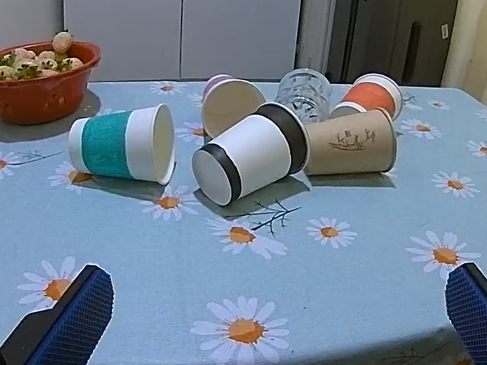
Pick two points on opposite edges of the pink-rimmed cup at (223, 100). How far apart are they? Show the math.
Real span ≈ 6.7 cm
Opposite edges: (200, 116), (251, 83)
Apparent span = √((251 - 200)² + (116 - 83)²) = 61 px
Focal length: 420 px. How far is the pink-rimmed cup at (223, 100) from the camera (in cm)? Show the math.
Distance from the camera = focal length · real span / apparent span = 420 · 6.7 / 61 = 46.1 cm
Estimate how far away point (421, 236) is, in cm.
35.8
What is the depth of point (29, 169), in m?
0.381
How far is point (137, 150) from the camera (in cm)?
35.2
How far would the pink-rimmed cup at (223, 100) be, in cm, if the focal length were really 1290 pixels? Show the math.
Distance from the camera = focal length · real span / apparent span = 1290 · 6.7 / 61 = 141.7 cm
